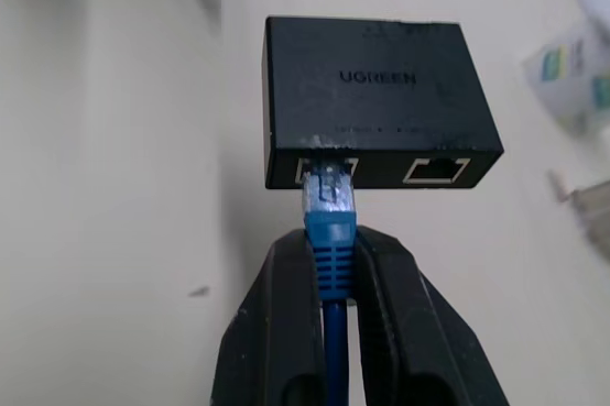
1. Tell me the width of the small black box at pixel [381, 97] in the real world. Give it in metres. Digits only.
0.055
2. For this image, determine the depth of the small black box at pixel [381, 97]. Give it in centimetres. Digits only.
10.3
